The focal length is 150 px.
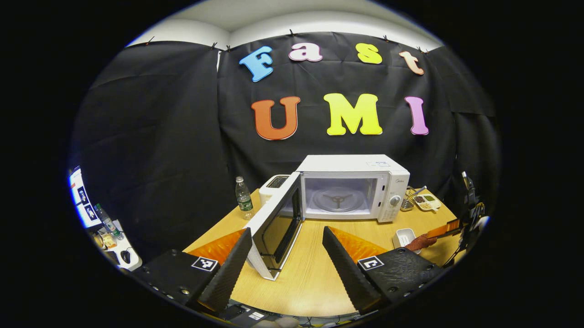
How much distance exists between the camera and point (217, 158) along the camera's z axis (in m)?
0.856

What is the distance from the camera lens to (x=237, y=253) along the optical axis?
93 millimetres

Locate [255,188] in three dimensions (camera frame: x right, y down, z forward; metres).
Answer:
(-0.240, 0.173, 0.973)

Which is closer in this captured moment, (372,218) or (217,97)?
(372,218)

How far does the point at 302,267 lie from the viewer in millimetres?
319

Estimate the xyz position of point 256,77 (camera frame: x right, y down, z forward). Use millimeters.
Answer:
(-226, -664, 771)

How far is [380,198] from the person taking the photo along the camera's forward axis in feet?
1.455

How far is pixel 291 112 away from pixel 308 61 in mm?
427

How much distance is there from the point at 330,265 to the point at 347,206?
301mm

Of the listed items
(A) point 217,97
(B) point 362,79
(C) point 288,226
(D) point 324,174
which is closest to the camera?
(C) point 288,226

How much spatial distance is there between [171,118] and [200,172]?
1.385ft

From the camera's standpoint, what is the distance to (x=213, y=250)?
0.288ft

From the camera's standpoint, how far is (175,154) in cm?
64.3

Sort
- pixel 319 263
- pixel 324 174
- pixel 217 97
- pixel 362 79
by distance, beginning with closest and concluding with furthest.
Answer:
pixel 319 263 < pixel 324 174 < pixel 362 79 < pixel 217 97

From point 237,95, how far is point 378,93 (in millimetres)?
905

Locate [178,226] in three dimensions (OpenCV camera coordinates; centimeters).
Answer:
(-70.4, 42.5, 64.1)

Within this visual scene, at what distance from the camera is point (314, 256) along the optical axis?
359mm

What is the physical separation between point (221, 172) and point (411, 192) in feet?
3.567

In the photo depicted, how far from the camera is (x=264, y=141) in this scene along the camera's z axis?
34.15 inches

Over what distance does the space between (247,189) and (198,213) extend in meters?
0.526

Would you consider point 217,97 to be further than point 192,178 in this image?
Yes

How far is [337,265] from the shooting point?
0.091 m

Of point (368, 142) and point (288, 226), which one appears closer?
point (288, 226)
